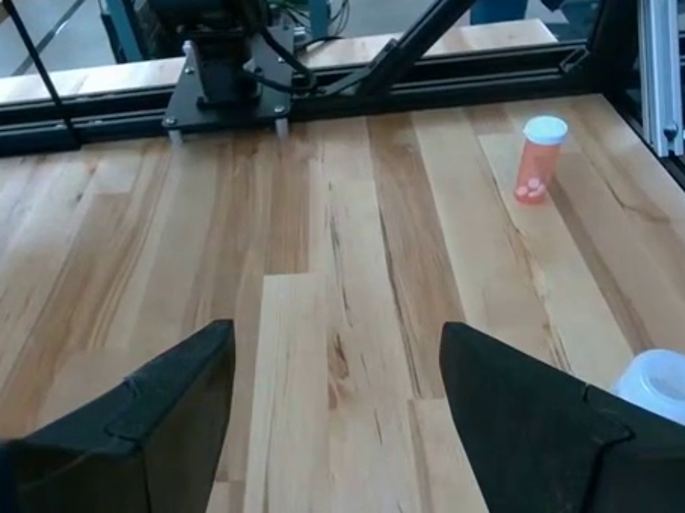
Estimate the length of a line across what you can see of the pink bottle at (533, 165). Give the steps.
Physical span ≈ 6.6 cm
Edges: (522, 201), (550, 116)
Span in the image = √((550 - 522)² + (201 - 116)²) = 89 px
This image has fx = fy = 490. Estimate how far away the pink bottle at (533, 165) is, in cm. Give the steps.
Depth = focal length × physical span / span in the image = 490 × 6.6 / 89 = 36.3 cm
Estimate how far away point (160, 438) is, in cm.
6.2
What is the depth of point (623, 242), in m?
0.345
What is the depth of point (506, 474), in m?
0.080
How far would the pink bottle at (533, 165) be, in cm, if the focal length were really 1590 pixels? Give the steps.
Depth = focal length × physical span / span in the image = 1590 × 6.6 / 89 = 117.9 cm
